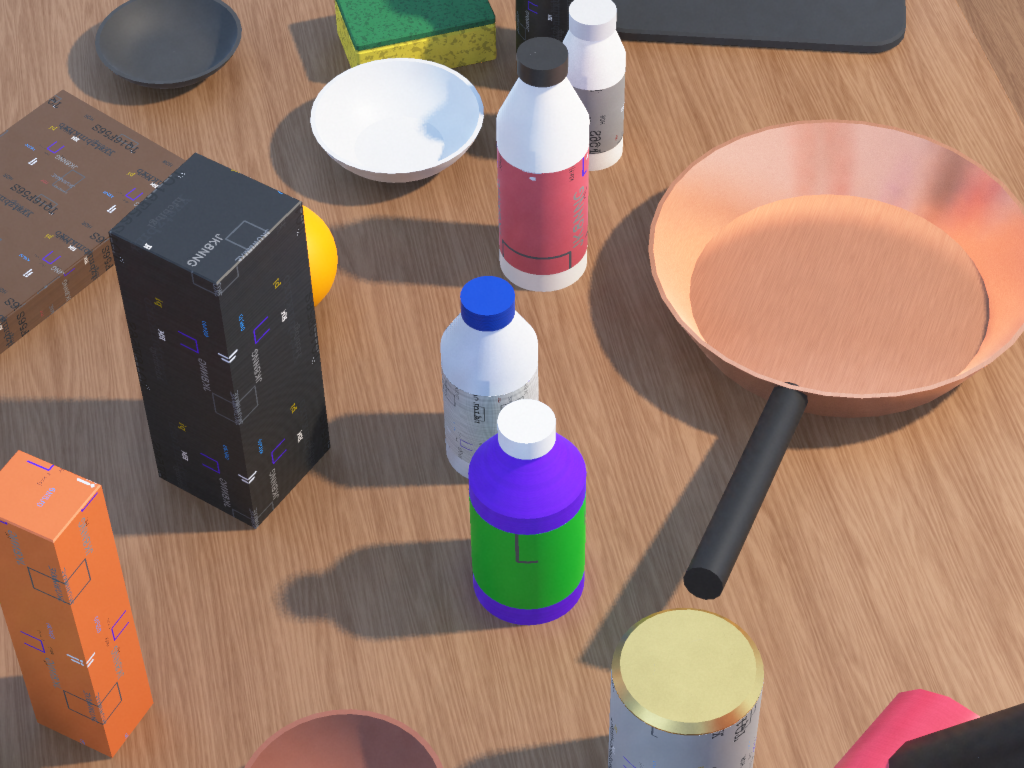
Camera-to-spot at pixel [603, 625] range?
Approximately 123 cm
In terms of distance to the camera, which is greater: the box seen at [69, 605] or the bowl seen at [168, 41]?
The bowl
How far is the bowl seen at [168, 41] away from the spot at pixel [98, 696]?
Approximately 59 cm
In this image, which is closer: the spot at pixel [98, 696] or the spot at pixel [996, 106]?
The spot at pixel [98, 696]
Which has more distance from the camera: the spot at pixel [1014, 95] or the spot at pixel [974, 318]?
The spot at pixel [1014, 95]
